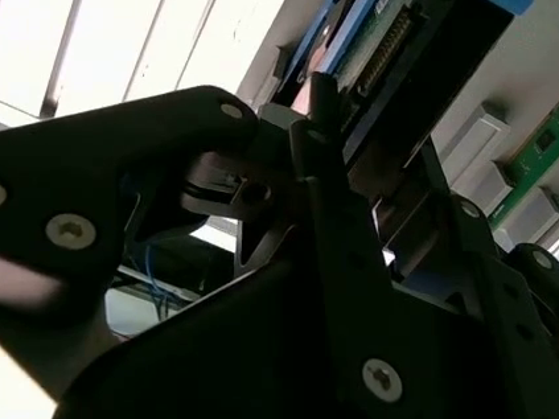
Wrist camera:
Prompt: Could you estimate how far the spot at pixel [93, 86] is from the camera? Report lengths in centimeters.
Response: ~29.6 centimeters

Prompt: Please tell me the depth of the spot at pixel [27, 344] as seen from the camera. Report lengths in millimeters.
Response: ~68 millimeters

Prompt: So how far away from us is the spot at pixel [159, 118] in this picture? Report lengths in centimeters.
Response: ~9.8 centimeters

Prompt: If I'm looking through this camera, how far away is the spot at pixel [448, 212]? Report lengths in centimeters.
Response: ~11.9 centimeters

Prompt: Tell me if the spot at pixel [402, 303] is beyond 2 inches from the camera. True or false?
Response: true

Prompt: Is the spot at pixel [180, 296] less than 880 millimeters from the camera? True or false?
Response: false

